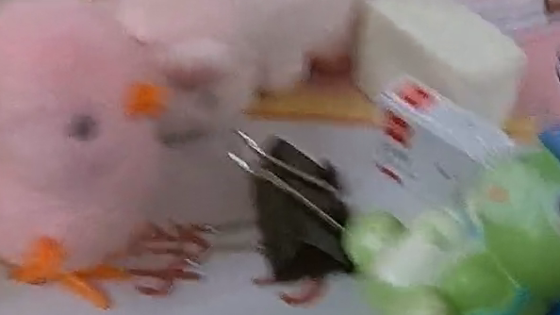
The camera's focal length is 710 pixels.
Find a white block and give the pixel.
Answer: [440, 45]
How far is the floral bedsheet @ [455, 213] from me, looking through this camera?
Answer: Floral bedsheet not visible.
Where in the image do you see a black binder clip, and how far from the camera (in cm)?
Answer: [297, 207], 20.2 centimeters
